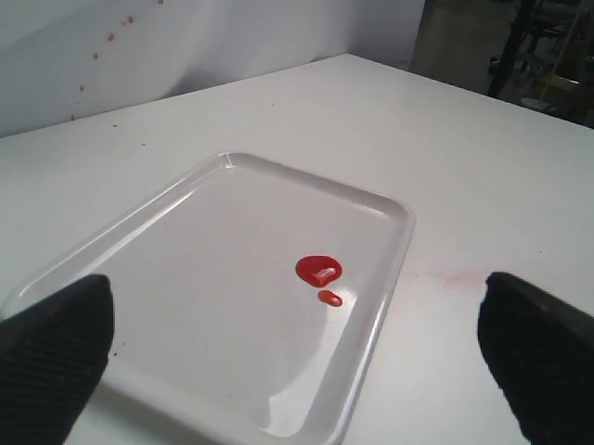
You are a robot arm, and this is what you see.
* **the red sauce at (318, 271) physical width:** 34 millimeters.
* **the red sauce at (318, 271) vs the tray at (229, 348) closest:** The tray.
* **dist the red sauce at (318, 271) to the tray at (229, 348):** 94 millimeters.
